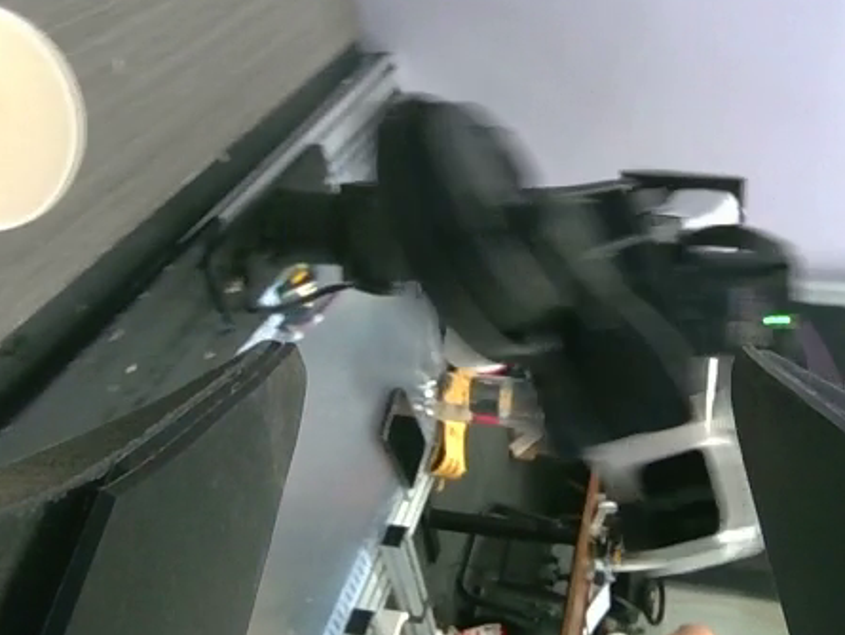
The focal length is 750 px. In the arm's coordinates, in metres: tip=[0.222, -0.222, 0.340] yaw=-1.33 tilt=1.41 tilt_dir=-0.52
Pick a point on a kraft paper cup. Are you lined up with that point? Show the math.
Kraft paper cup: pixel (4, 116)
Spot straight below the gripper: left of the picture
Error right in the picture ≈ 0.100 m
Error up in the picture ≈ 0.059 m
Picture right, in the arm's axes = (cos(yaw), sin(yaw)) = (cos(-1.33), sin(-1.33)) = (0.238, -0.971)
Picture up, in the arm's axes = (-sin(yaw), cos(yaw)) = (0.971, 0.238)
Move = error right × picture right + error up × picture up = 0.100 × (0.238, -0.971) + 0.059 × (0.971, 0.238) = (0.081, -0.083) m
New position = tip + move = (0.222, -0.222) + (0.081, -0.083) = (0.303, -0.305) m
Distance to move = √(0.081² + (-0.083)²) = 0.116 m
Lined up (within 0.02 m)? 0.116 ≥ 0.02, so no
